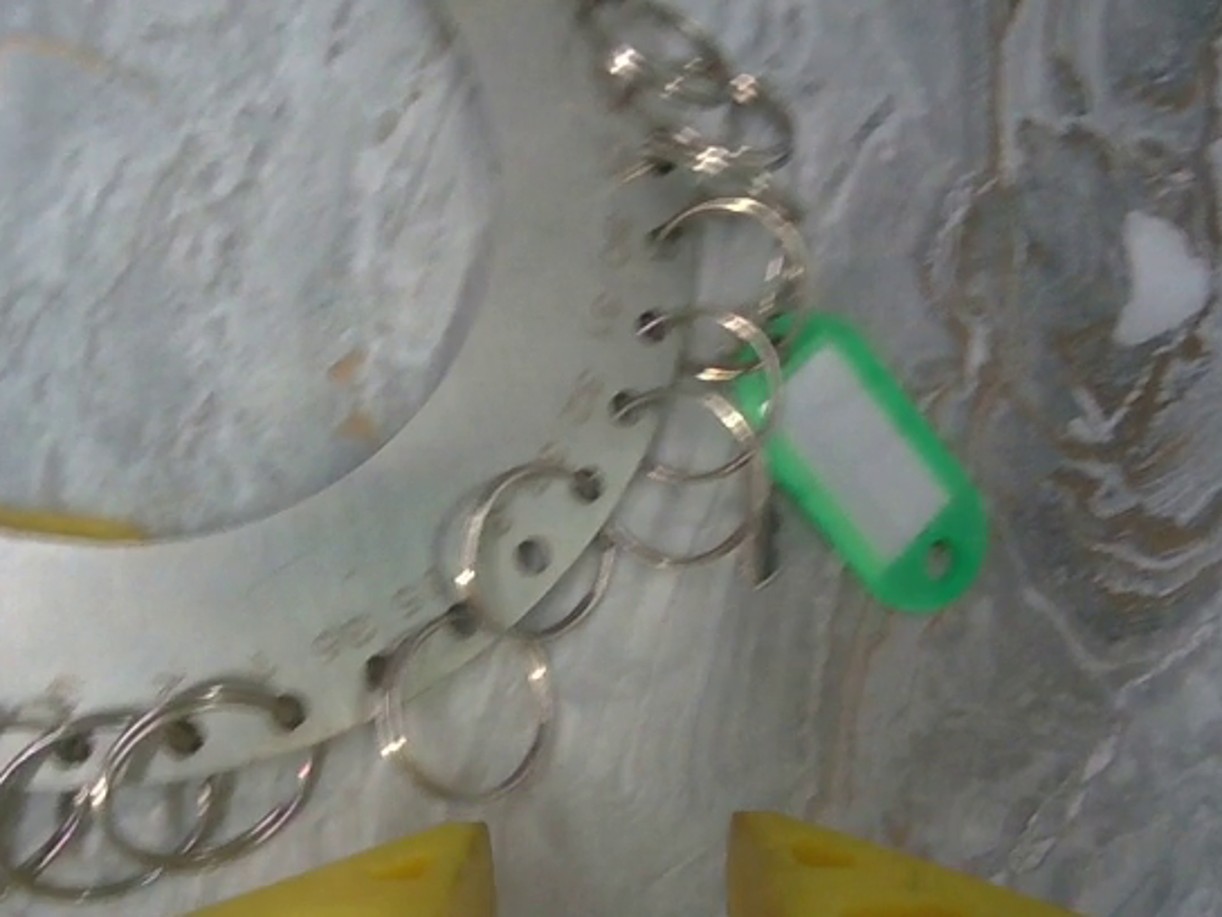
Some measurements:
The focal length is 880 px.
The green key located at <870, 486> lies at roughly 12.6 centimeters from the camera.
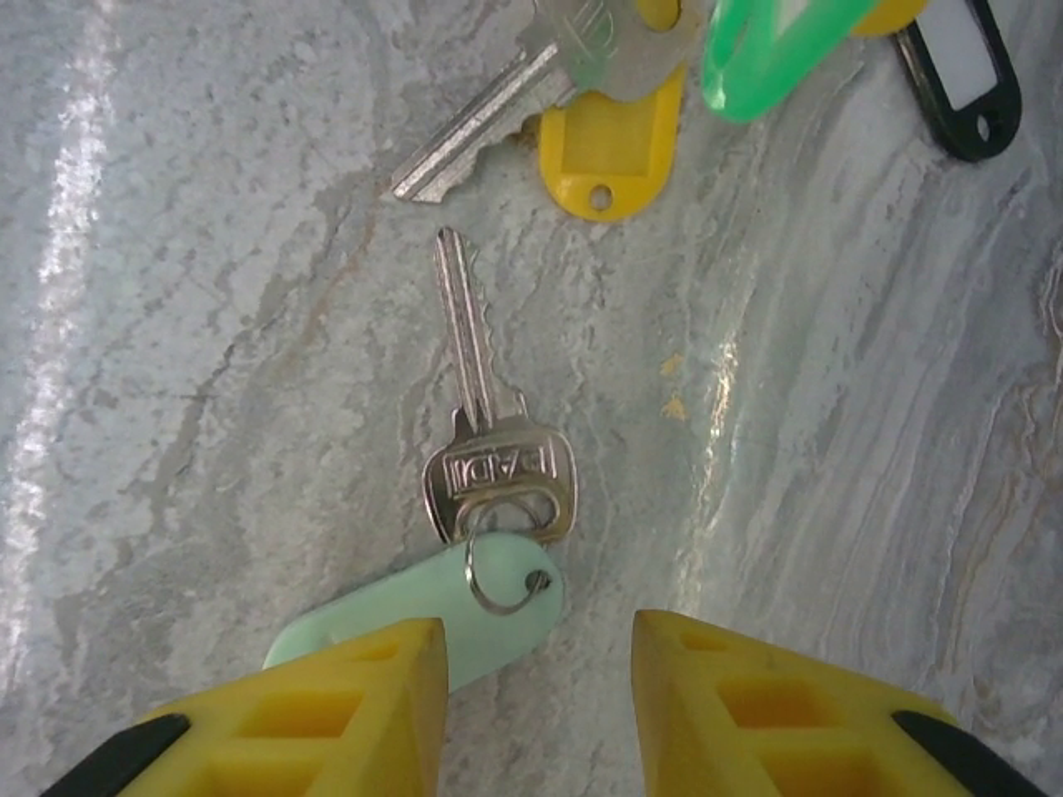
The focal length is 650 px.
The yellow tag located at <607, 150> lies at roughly 10.3 centimeters from the camera.
